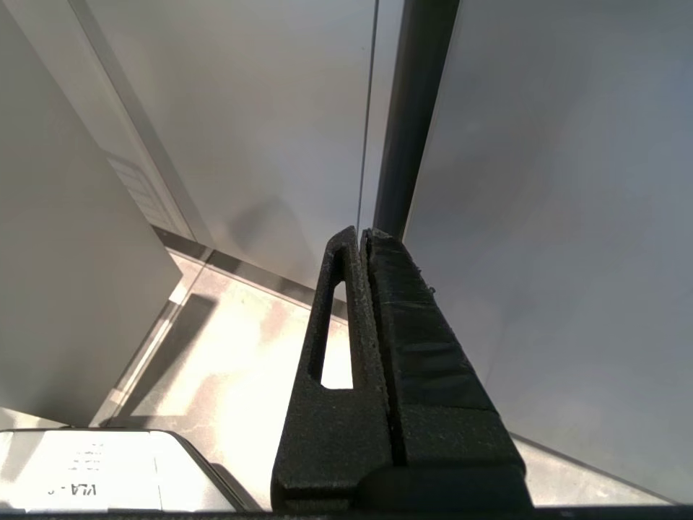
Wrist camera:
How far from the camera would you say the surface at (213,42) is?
Around 40.3 cm
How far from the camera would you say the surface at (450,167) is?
Around 30.8 cm
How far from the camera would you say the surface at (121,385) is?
Around 81.0 cm
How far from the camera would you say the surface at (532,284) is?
Around 37.0 cm
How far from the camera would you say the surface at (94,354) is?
Around 66.0 cm
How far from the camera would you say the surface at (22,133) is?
Around 42.0 cm
